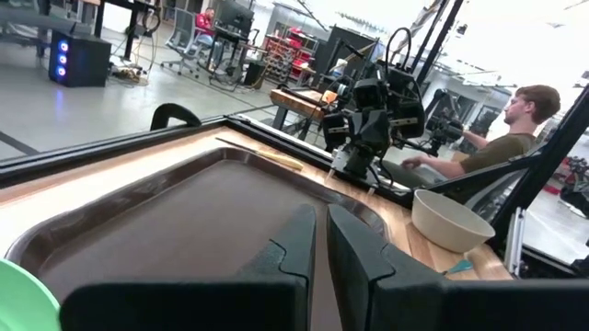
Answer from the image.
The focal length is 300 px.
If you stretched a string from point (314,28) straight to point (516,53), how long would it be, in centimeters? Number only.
272.9

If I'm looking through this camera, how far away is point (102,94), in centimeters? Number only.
315.0

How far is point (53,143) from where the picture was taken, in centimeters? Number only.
199.6

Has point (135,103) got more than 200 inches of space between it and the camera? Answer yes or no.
no

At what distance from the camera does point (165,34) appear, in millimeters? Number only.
4720

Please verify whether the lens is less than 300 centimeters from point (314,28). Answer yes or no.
no

